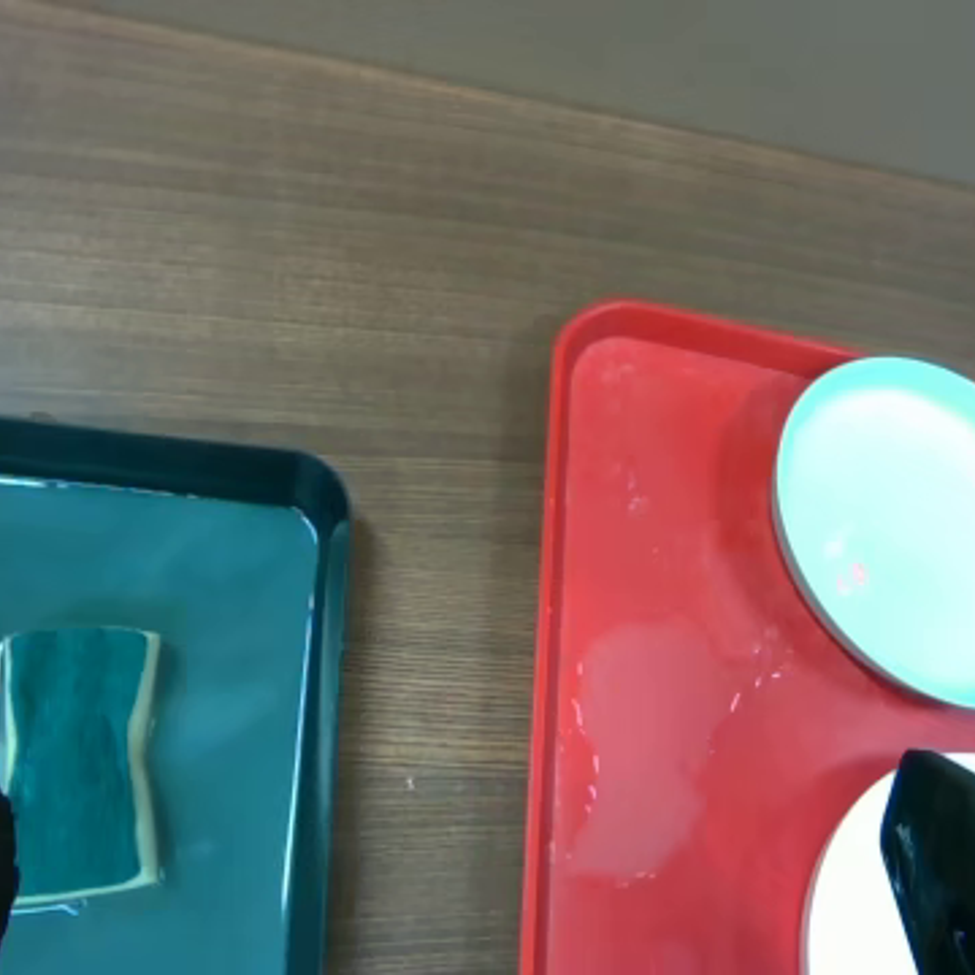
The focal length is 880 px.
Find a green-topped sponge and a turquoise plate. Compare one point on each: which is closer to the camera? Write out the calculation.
Green-topped sponge: pixel (71, 675), depth ~ 30.7 cm
Turquoise plate: pixel (938, 532), depth ~ 44.9 cm
Comparison: 30.7 < 44.9
Answer: green-topped sponge
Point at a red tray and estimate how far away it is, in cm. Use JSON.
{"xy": [721, 729], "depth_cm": 38.3}
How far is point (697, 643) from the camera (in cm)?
39.7
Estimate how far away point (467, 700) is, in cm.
36.5
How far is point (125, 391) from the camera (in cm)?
38.4
